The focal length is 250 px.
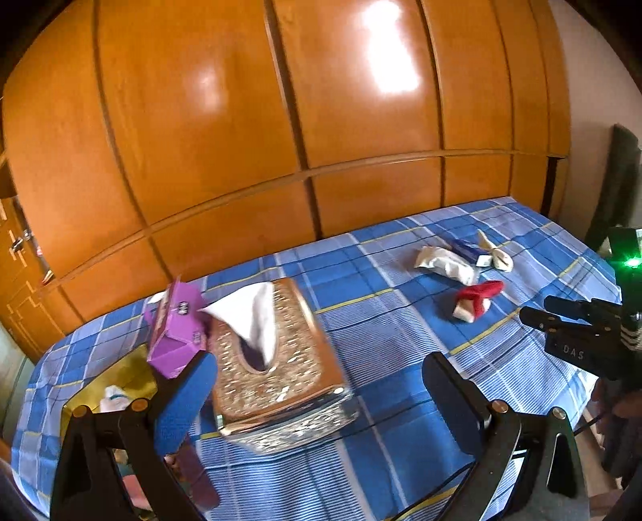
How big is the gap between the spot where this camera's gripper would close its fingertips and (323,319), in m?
0.24

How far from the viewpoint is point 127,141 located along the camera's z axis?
330 millimetres

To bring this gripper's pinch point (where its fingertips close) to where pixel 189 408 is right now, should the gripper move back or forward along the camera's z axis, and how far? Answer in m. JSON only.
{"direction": "back", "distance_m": 0.053}

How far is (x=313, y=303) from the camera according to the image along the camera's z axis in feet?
1.33

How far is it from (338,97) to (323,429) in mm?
570

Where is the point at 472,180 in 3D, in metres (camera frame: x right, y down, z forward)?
(0.494, -0.316, 0.631)

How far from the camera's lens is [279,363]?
7.77 inches

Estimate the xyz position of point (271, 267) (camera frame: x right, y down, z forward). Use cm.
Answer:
(-9.9, -2.4, 50.9)

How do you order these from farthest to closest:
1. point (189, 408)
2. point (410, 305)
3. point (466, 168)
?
point (466, 168)
point (410, 305)
point (189, 408)

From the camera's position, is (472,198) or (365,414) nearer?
(365,414)

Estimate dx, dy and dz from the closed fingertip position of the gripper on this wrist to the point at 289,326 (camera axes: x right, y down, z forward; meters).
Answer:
(-0.027, 0.010, 0.098)

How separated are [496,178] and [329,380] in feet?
2.93

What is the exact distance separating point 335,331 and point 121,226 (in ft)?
1.70

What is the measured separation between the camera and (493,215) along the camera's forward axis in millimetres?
559

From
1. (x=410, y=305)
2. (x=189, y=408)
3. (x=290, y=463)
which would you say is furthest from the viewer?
(x=410, y=305)

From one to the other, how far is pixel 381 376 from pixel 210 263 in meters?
0.46

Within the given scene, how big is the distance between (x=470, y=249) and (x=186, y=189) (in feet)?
1.90

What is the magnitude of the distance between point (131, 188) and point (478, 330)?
697 millimetres

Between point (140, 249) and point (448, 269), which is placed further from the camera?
point (140, 249)

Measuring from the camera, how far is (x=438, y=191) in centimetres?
62.0

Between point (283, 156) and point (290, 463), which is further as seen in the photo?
point (283, 156)

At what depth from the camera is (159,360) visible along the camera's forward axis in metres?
0.21

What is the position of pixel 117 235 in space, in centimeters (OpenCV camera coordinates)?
(-46.9, -10.2, 42.8)

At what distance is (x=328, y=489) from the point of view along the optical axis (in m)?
0.18

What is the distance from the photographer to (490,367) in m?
0.25

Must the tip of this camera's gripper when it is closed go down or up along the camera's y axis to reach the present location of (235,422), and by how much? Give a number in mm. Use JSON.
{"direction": "down", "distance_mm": 81}

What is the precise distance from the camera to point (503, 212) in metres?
0.56
